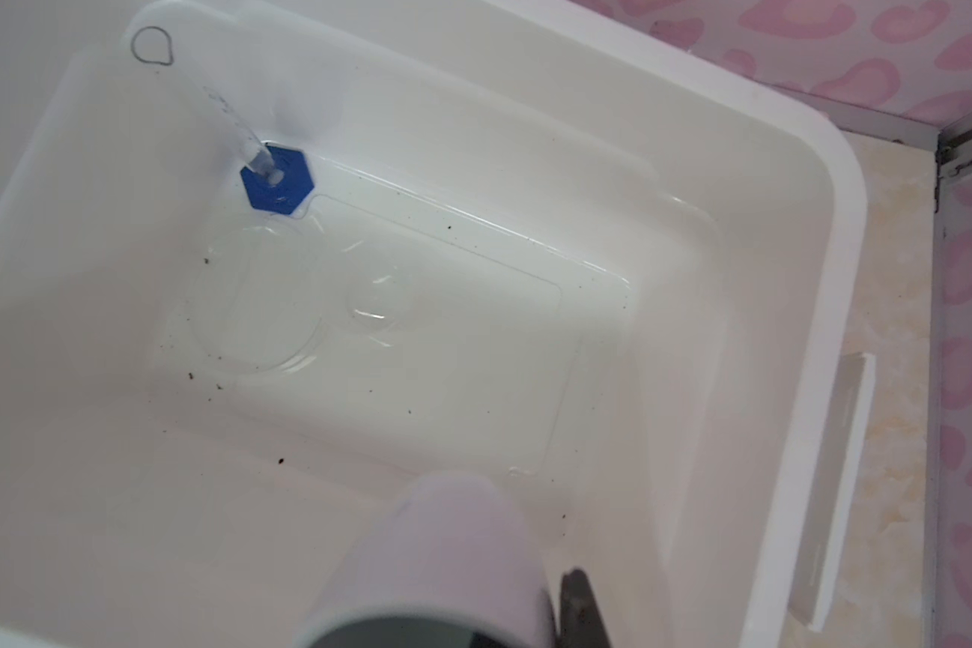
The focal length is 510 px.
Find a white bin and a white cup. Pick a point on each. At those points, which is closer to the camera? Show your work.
White bin: pixel (590, 215), depth ≈ 28.7 cm
White cup: pixel (440, 577), depth ≈ 7.7 cm
Comparison: 7.7 < 28.7
Closer to the camera: white cup
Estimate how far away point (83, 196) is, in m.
0.221
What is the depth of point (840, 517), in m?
0.179
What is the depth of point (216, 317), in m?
0.306
